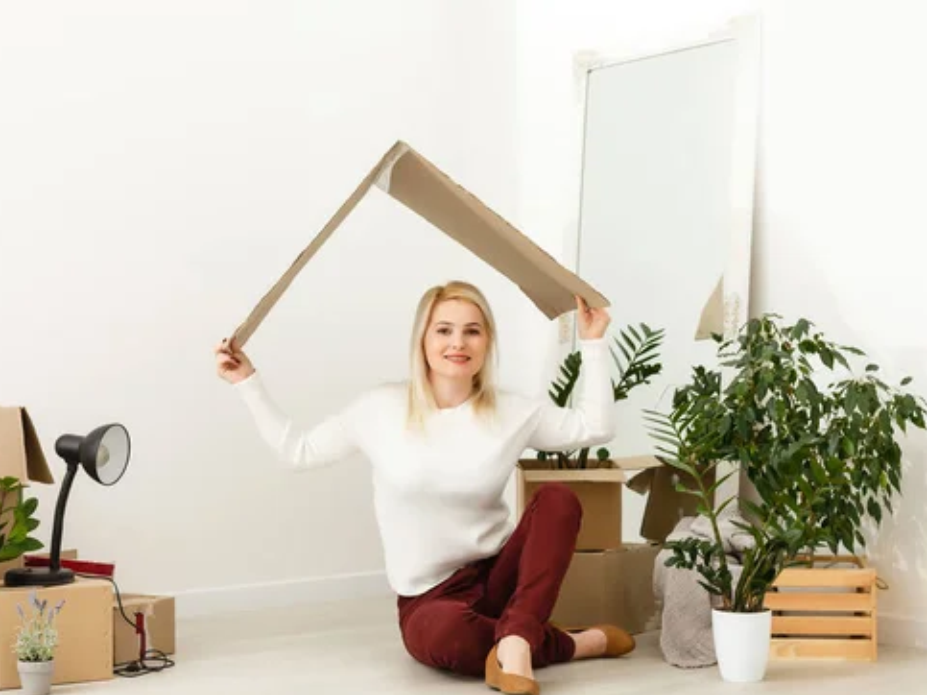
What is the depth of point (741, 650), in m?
3.062
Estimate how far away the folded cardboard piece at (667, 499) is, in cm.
379.9
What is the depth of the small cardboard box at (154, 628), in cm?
337.3
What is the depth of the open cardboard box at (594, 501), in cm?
355.5
